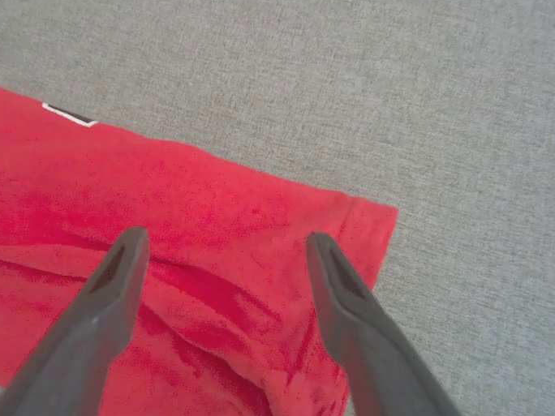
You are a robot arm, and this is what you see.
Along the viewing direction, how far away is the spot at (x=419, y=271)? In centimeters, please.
17.9
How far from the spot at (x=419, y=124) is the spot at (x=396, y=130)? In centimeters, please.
1.1
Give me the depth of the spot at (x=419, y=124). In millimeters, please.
195
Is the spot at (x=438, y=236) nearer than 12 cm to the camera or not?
no
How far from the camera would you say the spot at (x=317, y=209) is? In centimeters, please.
17.2
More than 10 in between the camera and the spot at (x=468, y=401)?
no
